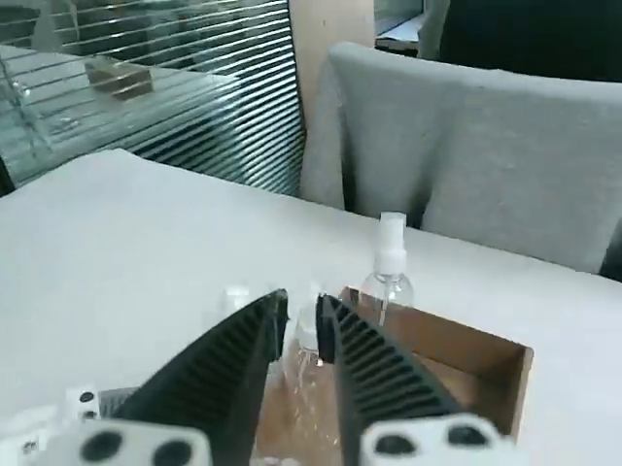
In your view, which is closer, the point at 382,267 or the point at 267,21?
the point at 382,267

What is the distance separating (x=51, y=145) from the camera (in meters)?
0.688

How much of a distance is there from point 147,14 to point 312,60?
402 millimetres

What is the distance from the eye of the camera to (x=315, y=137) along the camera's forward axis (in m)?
0.556

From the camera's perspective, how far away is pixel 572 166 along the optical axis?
1.327 ft

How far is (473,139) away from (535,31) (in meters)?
0.197

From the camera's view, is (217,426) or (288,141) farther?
(288,141)

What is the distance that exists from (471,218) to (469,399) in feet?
0.684

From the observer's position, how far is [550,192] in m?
0.427

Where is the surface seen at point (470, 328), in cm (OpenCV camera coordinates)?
(11.7, 7.4, 34.0)

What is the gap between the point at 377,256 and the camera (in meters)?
0.304

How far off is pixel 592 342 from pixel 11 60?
781mm

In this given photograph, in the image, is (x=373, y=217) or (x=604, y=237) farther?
(x=373, y=217)

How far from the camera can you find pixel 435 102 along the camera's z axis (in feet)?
1.439

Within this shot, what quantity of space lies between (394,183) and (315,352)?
30.9cm

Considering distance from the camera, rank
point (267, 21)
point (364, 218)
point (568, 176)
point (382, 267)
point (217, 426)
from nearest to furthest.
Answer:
1. point (217, 426)
2. point (382, 267)
3. point (568, 176)
4. point (364, 218)
5. point (267, 21)

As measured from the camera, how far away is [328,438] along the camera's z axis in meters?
0.313

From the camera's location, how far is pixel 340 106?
0.525m

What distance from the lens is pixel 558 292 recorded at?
0.437m

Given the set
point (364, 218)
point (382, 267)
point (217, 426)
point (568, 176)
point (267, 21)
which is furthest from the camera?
point (267, 21)

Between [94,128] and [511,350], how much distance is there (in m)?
0.718

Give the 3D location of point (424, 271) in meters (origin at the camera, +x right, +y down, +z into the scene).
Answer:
(0.112, 0.041, 0.467)

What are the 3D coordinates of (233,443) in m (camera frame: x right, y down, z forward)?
(-0.017, 0.042, 0.087)
